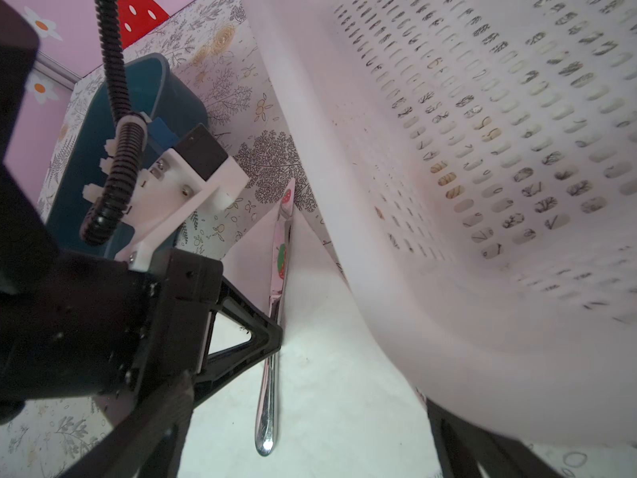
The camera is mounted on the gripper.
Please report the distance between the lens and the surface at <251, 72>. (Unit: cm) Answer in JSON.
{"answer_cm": 29.3}

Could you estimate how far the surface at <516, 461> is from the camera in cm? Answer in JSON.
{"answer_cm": 6.1}

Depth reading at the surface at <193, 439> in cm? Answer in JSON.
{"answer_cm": 21.5}

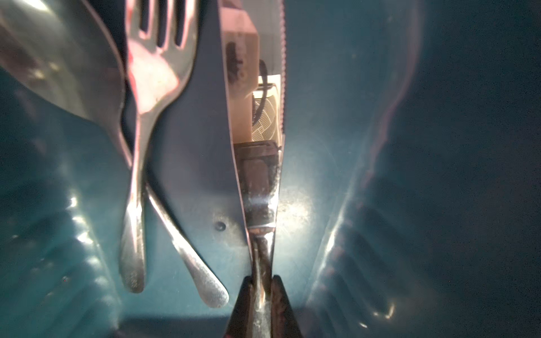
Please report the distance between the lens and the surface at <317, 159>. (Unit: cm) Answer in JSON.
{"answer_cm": 8.8}

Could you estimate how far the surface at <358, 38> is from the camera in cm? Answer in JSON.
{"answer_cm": 6.8}

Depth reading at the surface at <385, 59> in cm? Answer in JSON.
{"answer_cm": 7.1}

